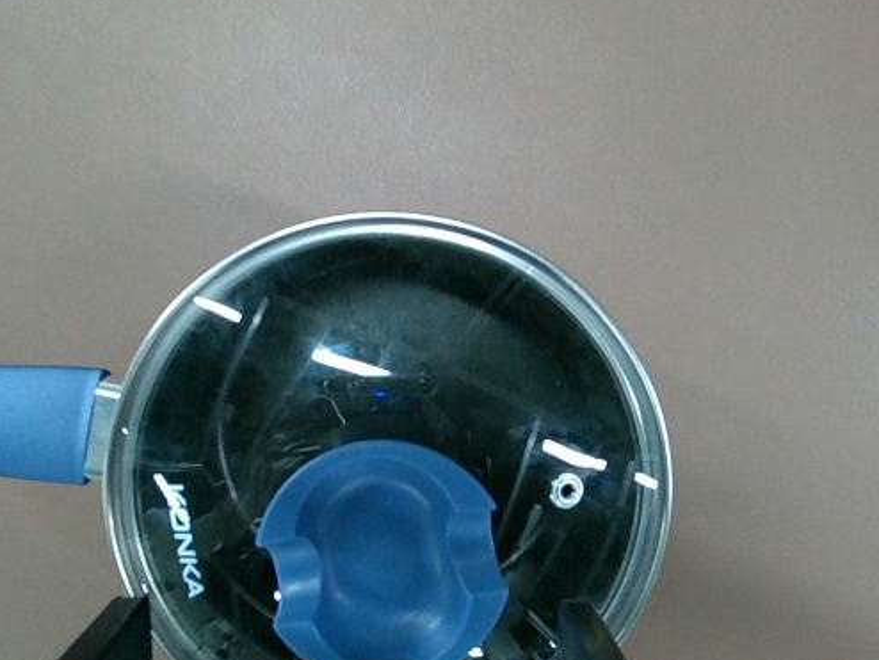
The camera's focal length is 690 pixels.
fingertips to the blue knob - 1 centimetre
